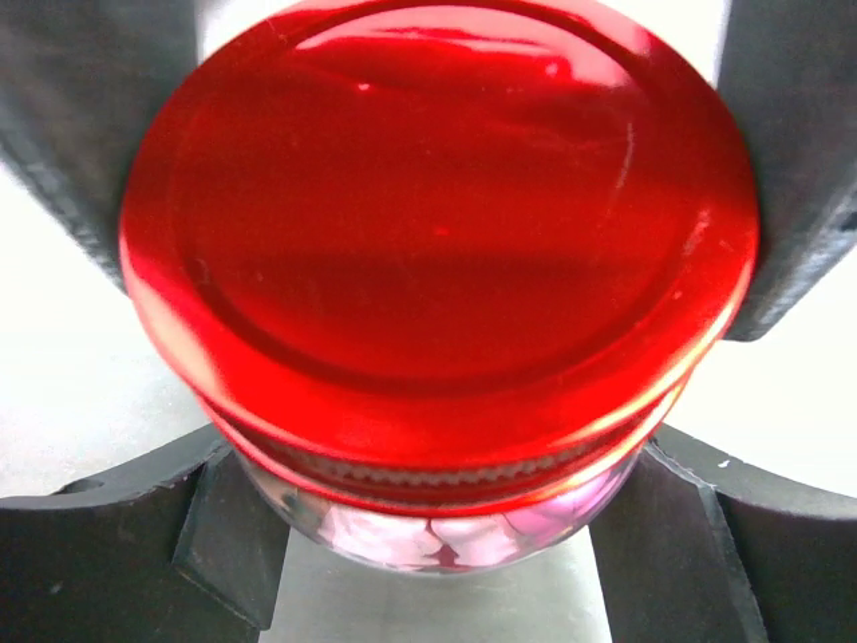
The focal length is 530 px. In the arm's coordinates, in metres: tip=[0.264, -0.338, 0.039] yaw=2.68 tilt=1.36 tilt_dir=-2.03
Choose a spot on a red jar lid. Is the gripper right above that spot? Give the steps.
Red jar lid: at (445, 240)
Going straight down, the gripper lands at: (438, 389)
Error right in the picture ≈ 0.005 m
Error up in the picture ≈ -0.022 m (measured in the arm's xy plane; from this camera angle, the point appears above the landing spot)
Picture right, in the arm's axes = (cos(yaw), sin(yaw)) = (cos(2.68), sin(2.68)) = (-0.895, 0.445)
Picture up, in the arm's axes = (-sin(yaw), cos(yaw)) = (-0.445, -0.895)
Move = error right × picture right + error up × picture up = 0.005 × (-0.895, 0.445) + (-0.022) × (-0.445, -0.895) = (0.005, 0.022) m
New position = tip + move = (0.264, -0.338) + (0.005, 0.022) = (0.269, -0.316) m
Length of the move = √(0.005² + 0.022²) = 0.023 m
Lined up (within 0.02 m)? 0.023 ≥ 0.02, so no
